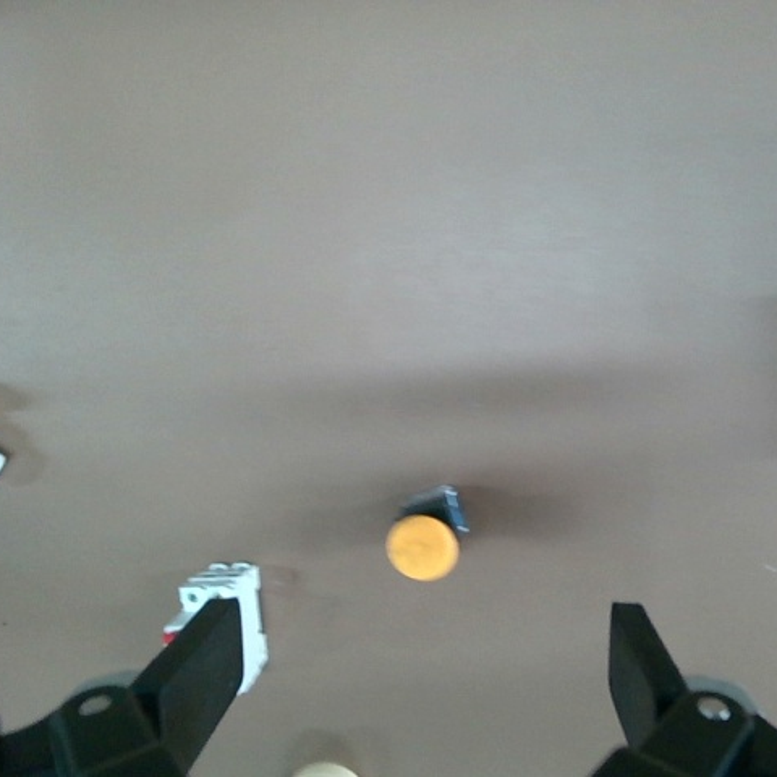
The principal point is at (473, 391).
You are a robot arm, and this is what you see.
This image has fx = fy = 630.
- Where in 3D space is the yellow button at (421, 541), relative to the camera? Use the camera axes x right, y down, z forward and give the answer in meters.
= [-0.030, 0.087, 0.363]
